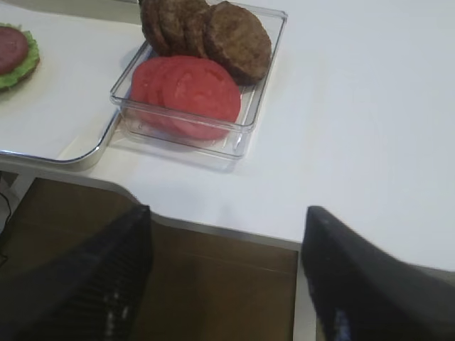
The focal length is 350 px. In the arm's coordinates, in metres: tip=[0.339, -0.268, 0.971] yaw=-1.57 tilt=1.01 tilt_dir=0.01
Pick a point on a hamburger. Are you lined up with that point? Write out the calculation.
Hamburger: at (13, 53)
Going straight down, the gripper lands at: (230, 321)
Gap right in the image ≈ -0.220 m
Gap up in the image ≈ 0.248 m
Image right, in the arm's axes = (cos(yaw), sin(yaw)) = (cos(-1.57), sin(-1.57)) = (0.001, -1.000)
Image up, in the arm's axes = (-sin(yaw), cos(yaw)) = (1.000, 0.001)
Move = gap right × image right + gap up × image up = -0.220 × (0.001, -1.000) + 0.248 × (1.000, 0.001) = (0.248, 0.220) m
Goal = tip + move = (0.339, -0.268) + (0.248, 0.220) = (0.587, -0.048) m
Length of the move = √(0.248² + 0.220²) = 0.332 m
Lined up (within 0.02 m)? 0.332 ≥ 0.02, so no
